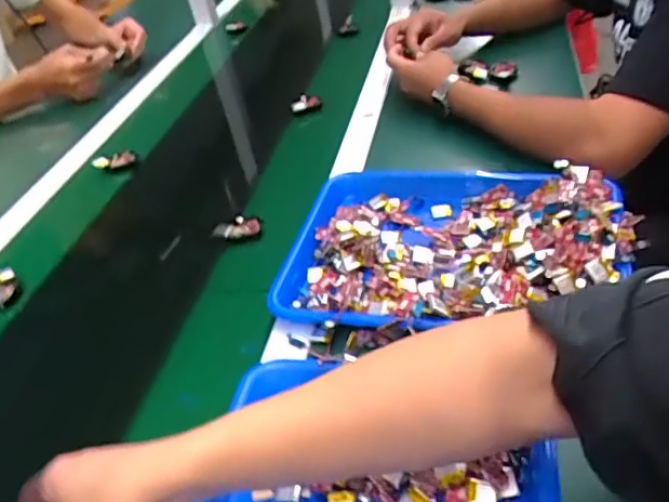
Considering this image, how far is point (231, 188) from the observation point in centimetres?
163.8

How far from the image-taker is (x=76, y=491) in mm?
391

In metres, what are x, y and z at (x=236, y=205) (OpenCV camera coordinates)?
(-0.263, -0.124, 1.682)

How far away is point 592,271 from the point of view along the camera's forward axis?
52.3 cm

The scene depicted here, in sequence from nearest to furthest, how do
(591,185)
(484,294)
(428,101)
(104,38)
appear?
1. (484,294)
2. (591,185)
3. (428,101)
4. (104,38)

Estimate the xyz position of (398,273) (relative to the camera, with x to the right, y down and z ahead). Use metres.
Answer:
(0.063, 0.022, 0.601)

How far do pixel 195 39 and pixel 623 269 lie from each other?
43.08 inches

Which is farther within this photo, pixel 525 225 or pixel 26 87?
pixel 26 87

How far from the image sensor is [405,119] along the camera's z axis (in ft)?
2.92

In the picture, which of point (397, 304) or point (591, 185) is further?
point (591, 185)

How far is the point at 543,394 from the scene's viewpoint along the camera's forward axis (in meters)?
0.35

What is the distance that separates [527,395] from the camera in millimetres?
350

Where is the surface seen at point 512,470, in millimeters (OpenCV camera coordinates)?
(126, 154, 426)

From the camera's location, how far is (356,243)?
0.64 meters

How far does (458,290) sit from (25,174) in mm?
874

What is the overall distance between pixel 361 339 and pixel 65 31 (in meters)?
1.18

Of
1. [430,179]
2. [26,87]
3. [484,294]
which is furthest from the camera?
[26,87]

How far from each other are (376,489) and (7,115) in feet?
3.05

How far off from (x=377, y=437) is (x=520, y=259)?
0.27 m

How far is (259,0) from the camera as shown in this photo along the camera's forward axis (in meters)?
2.43

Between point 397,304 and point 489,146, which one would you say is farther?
point 489,146

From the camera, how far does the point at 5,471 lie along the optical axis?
0.89 meters

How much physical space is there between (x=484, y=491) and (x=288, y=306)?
0.813 ft
